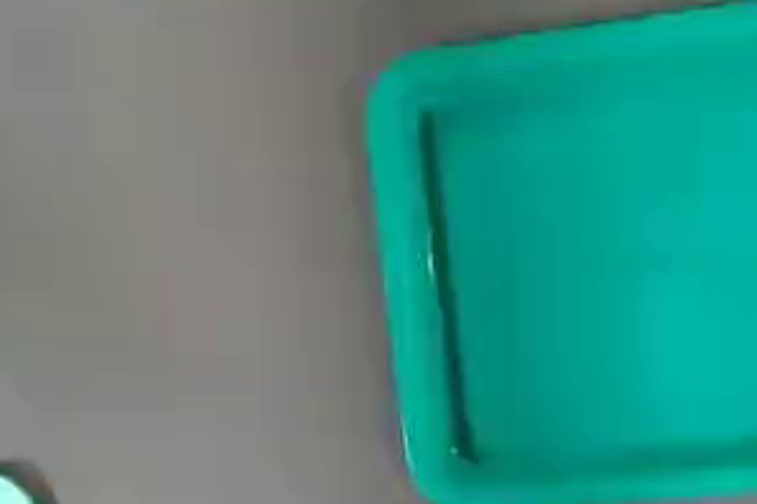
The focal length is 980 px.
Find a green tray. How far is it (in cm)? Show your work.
Location: (692, 254)
Edge pixels: (666, 14), (720, 492)
Span in the image = sqrt((720 - 666)^2 + (492 - 14)^2) = 481 px
True span ≈ 26.8 cm
Depth = focal length * true span / span in the image = 980 * 26.8 / 481 = 54.6 cm
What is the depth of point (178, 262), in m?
0.611
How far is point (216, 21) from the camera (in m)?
0.593
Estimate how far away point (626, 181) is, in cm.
56.8
